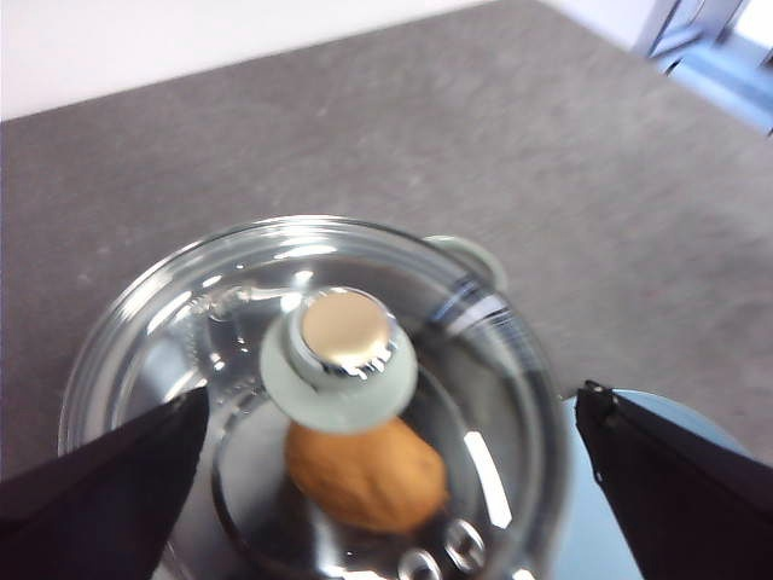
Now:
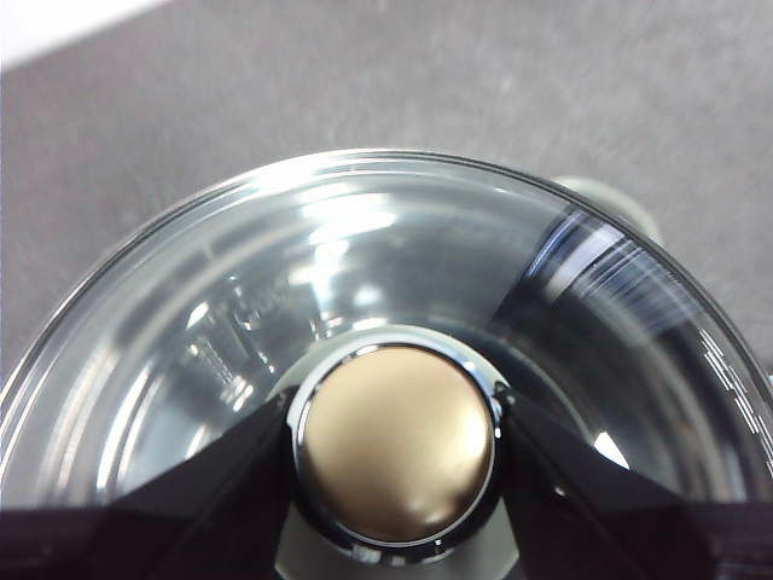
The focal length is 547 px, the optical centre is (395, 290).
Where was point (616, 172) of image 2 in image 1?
[492, 249]
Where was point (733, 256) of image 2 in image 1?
[572, 314]
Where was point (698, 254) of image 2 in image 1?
[548, 311]
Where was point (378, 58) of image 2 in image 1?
[317, 151]
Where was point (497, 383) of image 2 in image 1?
moved
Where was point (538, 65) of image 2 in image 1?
[439, 170]
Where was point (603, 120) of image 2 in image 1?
[484, 212]
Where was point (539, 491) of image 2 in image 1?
on the gripper
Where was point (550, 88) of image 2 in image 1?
[447, 187]
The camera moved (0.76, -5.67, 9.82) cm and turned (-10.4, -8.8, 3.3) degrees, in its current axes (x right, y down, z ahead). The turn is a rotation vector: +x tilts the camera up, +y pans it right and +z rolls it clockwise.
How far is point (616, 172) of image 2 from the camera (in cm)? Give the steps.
Same point in image 1: (492, 249)
Lens distortion: small
With the camera's turn undone = (492, 249) rotated by (10.4, 8.8, -3.3) degrees = (581, 134)
Disparity in y = 134 - 172 = -38 px
Pixels from centre = 134 - 290 = -156 px
Depth = (focal length · move down - pixels from centre · move ahead) / disparity = (547 · (-5.67) - (-156) · 9.82) / (-38) = (-3101.49 - (-1531.92)) / (-38) = -1569.57 / (-38) = 41.3 cm
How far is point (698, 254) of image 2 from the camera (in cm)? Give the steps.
Same point in image 1: (548, 311)
Lens distortion: small
With the camera's turn undone = (548, 311) rotated by (10.4, 8.8, -3.3) degrees = (644, 197)
Disparity in y = 197 - 254 = -57 px
Pixels from centre = 197 - 290 = -93 px
Depth = (focal length · move down - pixels from centre · move ahead) / disparity = (547 · (-5.67) - (-93) · 9.82) / (-57) = (-3101.49 - (-913.26)) / (-57) = -2188.23 / (-57) = 38.4 cm
